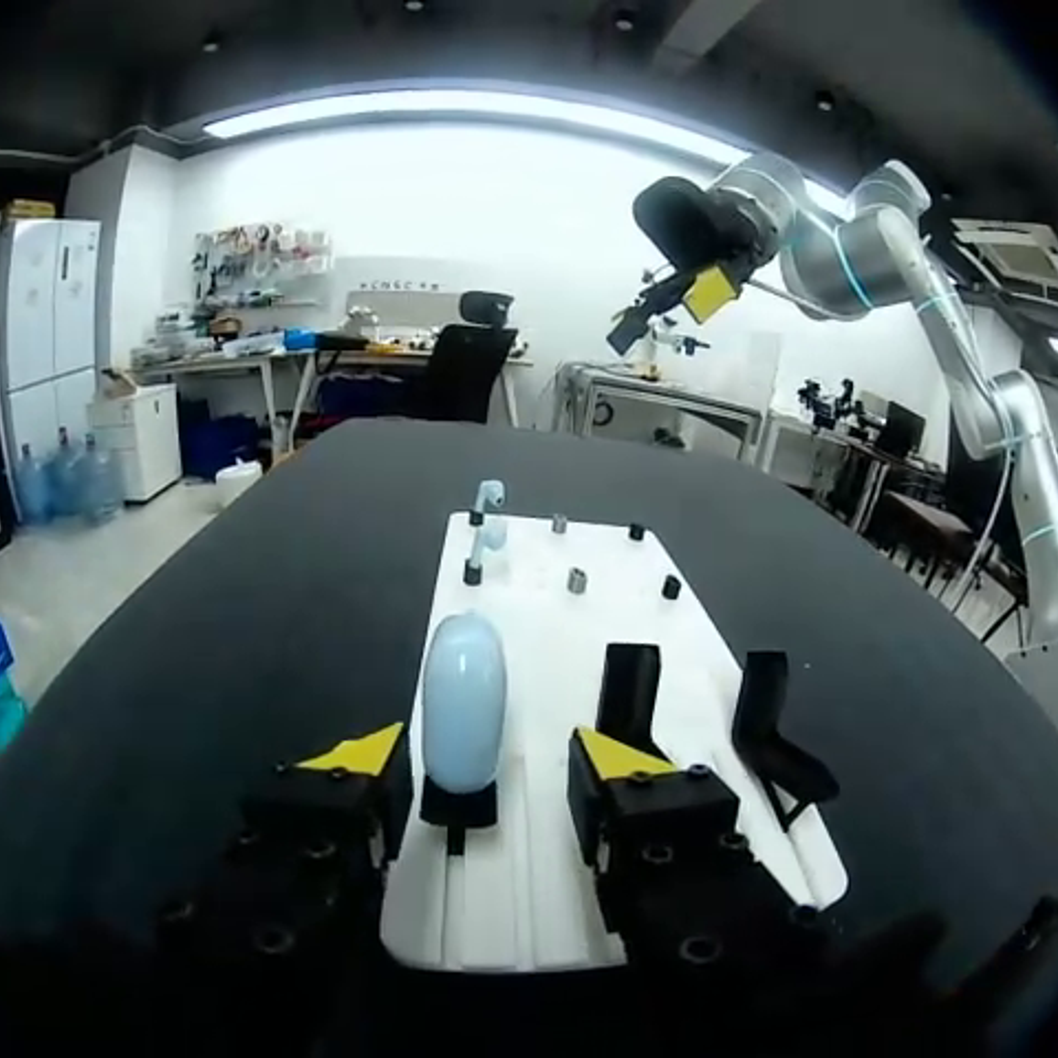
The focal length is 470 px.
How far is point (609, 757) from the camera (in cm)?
9.4
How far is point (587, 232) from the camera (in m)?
2.44
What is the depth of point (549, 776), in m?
0.15
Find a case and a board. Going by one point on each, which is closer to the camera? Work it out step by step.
Case: at (461, 697), depth ~ 11.4 cm
Board: at (532, 598), depth ~ 25.5 cm
Comparison: 11.4 < 25.5
Closer: case
